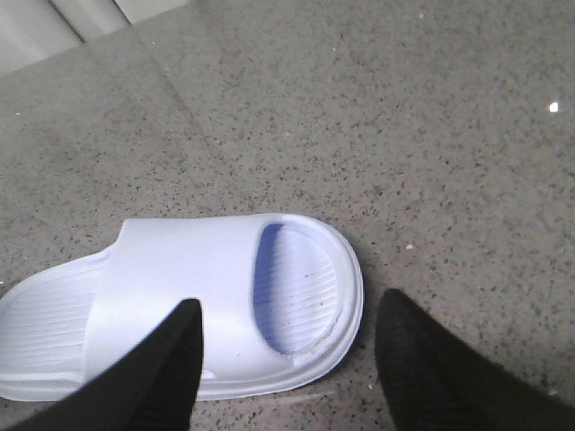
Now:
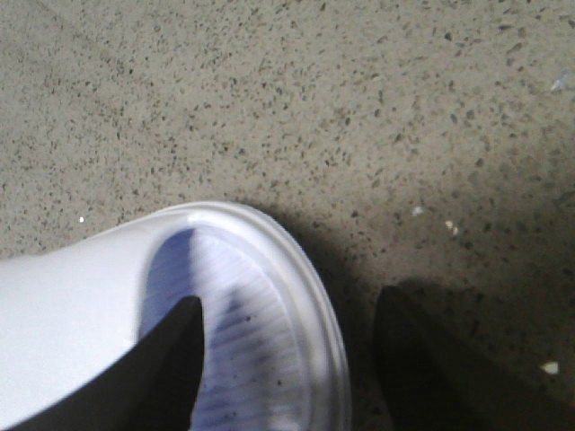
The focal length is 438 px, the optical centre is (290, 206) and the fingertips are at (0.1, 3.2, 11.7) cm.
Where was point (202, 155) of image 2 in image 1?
[285, 195]
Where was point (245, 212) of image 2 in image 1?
[317, 221]
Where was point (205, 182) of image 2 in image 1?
[284, 210]
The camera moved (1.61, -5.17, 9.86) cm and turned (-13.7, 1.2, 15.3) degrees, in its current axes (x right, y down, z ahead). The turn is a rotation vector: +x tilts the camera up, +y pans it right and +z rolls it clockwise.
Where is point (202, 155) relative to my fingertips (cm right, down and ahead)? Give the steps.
Same point in image 1: (285, 195)
Lens distortion: small
With the camera's turn undone = (285, 195) rotated by (13.7, -1.2, -15.3) degrees = (258, 92)
Parallax in y = 92 - 155 = -63 px
Pixels from centre = 92 - 206 = -114 px
Depth = (focal length * move down - pixels from centre * move ahead) / parallax = (438 * (-5.17) - (-114) * 9.86) / (-63) = (-2264.46 - (-1124.04)) / (-63) = -1140.42 / (-63) = 18.1 cm
Right of the camera = (x - centre x) * depth / focal length = (202 - 290) * 18.1 / 438 = -3.6 cm
Down from the camera = (y - centre y) * depth / focal length = (155 - 206) * 18.1 / 438 = -2.1 cm
From the fingertips = (right, down, depth) - fingertips = (-3.6, -2.1, 18.1) - (0.1, 3.2, 11.7) = (-3.7, -5.3, 6.4) cm
Between the fingers? no
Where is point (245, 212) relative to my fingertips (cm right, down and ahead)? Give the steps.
Same point in image 1: (317, 221)
Lens distortion: small
With the camera's turn undone = (317, 221) rotated by (13.7, -1.2, -15.3) degrees = (297, 110)
Parallax in y = 110 - 212 = -102 px
Pixels from centre = 110 - 206 = -96 px
Depth = (focal length * move down - pixels from centre * move ahead) / parallax = (438 * (-5.17) - (-96) * 9.86) / (-102) = (-2264.46 - (-946.56)) / (-102) = -1317.9 / (-102) = 12.9 cm
Right of the camera = (x - centre x) * depth / focal length = (245 - 290) * 12.9 / 438 = -1.3 cm
Down from the camera = (y - centre y) * depth / focal length = (212 - 206) * 12.9 / 438 = 0.2 cm
From the fingertips = (right, down, depth) - fingertips = (-1.3, 0.2, 12.9) - (0.1, 3.2, 11.7) = (-1.4, -3.0, 1.2) cm
Between the fingers? no
